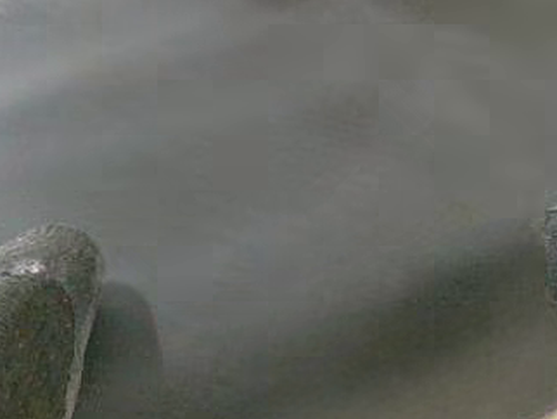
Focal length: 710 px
The depth gap between the point at column 64, row 264 and the farther point at column 215, row 314 is 29 mm.
The depth gap between the point at column 170, row 414 and the farther point at column 239, row 142 is 25 mm.
Judging by eye, the point at column 208, row 149 is 130 mm from the camera.
The Euclidean distance from the point at column 538, row 196 to the point at column 170, row 414 measures 77 mm.
Between the point at column 185, row 187 and the point at column 64, row 264, the distance is 42 mm.
